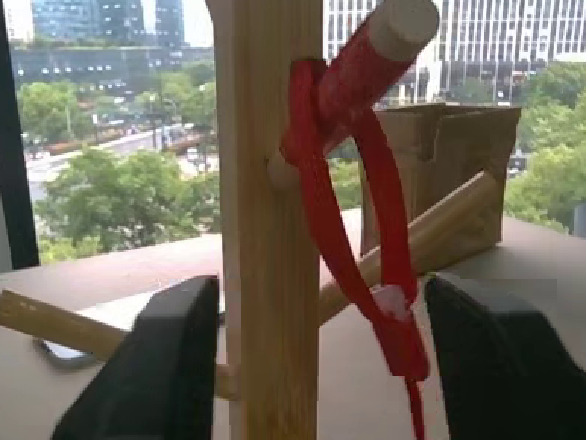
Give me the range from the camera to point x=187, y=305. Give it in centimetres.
9.6 centimetres
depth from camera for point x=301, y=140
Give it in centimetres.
10.6 centimetres
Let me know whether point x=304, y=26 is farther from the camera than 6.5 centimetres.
yes
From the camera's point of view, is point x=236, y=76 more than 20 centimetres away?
no
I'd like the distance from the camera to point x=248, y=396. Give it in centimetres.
13.9 centimetres
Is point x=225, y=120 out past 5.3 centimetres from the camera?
yes
